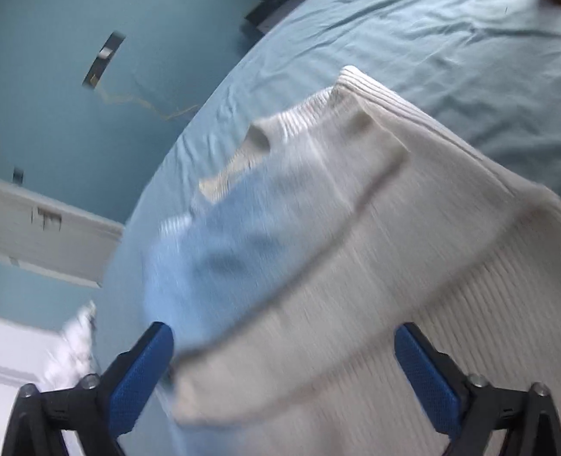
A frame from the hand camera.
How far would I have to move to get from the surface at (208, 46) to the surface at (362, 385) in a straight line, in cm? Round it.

~154 centimetres

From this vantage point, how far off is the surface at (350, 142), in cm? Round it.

~24 centimetres

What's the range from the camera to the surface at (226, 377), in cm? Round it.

~26 centimetres

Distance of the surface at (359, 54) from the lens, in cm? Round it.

~33 centimetres

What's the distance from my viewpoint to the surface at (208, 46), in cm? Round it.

~115 centimetres

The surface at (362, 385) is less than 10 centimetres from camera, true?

no

